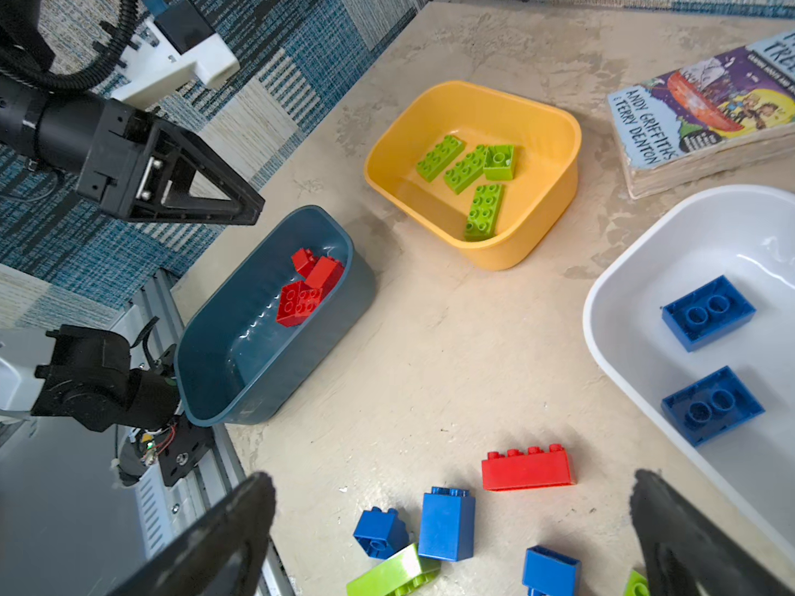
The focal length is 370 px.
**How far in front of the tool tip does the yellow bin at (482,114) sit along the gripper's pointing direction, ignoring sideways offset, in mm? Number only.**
436

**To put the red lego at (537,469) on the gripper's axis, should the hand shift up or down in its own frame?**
down

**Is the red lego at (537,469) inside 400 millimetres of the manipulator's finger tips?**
yes

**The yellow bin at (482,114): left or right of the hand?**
right

